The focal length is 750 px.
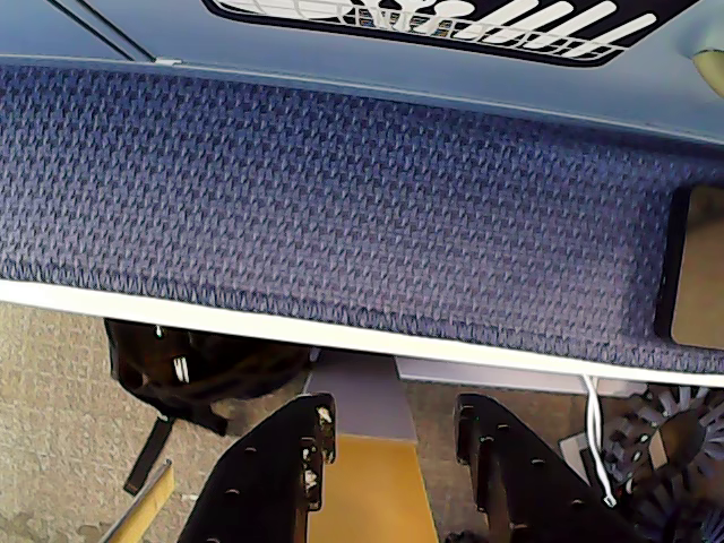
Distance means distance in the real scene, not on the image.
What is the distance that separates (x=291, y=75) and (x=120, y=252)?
10.4cm

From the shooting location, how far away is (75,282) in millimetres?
314

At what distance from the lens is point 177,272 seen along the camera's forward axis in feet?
1.026

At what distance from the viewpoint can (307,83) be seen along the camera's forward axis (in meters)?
0.303

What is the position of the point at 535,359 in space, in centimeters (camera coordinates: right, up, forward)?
(6.6, -4.1, 33.0)

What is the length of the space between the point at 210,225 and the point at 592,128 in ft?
0.546

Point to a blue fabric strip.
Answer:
[338,191]

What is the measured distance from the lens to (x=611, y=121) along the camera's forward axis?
30.8 cm

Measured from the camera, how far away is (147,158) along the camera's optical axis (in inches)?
11.98

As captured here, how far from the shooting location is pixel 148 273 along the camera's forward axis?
1.025 ft

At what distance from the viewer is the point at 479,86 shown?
28.4 centimetres

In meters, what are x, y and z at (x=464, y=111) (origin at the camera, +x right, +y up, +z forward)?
(0.032, 0.066, 0.309)

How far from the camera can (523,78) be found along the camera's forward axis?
0.266 metres

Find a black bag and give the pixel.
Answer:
(191, 368)

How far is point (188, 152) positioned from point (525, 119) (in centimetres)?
14.2

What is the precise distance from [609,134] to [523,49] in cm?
9.5
